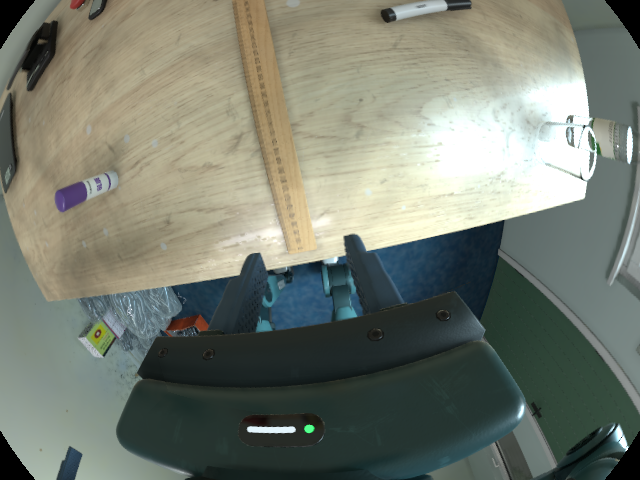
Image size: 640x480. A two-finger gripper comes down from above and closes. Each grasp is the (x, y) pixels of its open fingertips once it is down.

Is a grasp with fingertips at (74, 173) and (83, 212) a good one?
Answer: Yes

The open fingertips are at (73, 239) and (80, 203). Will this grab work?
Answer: No

